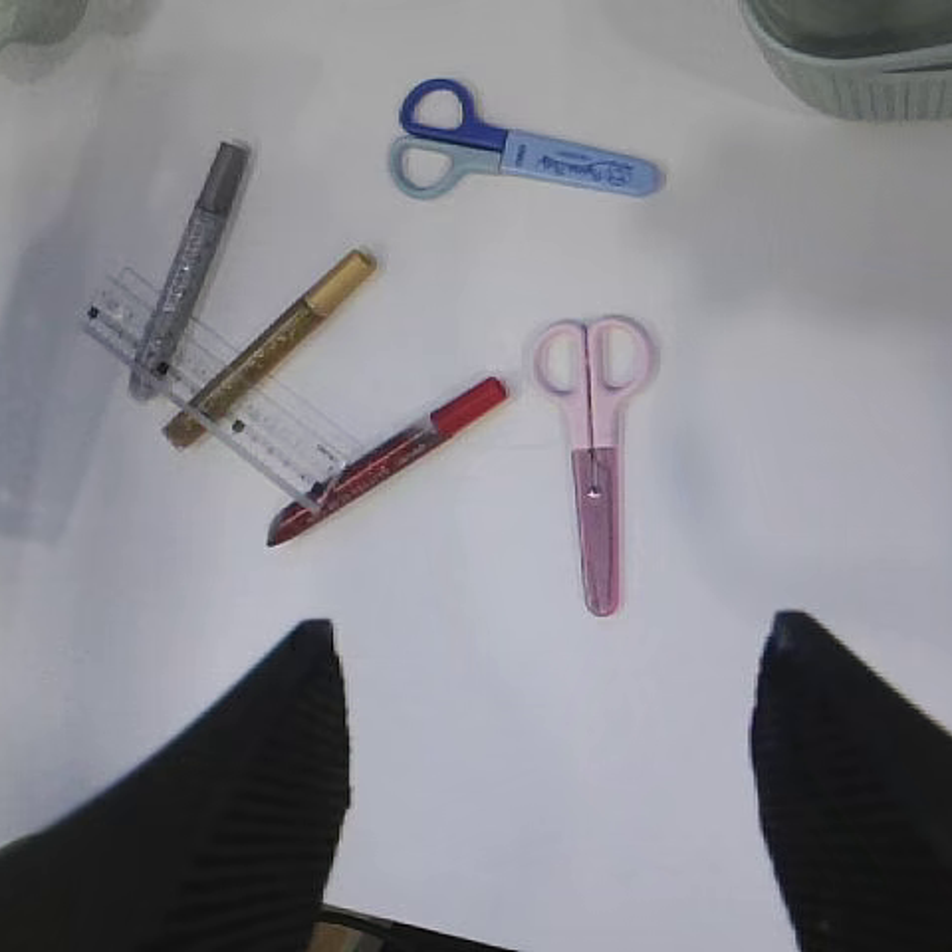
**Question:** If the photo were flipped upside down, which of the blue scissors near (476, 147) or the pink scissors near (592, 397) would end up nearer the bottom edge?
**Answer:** The blue scissors.

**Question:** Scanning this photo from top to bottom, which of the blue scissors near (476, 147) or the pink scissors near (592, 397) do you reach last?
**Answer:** The pink scissors.

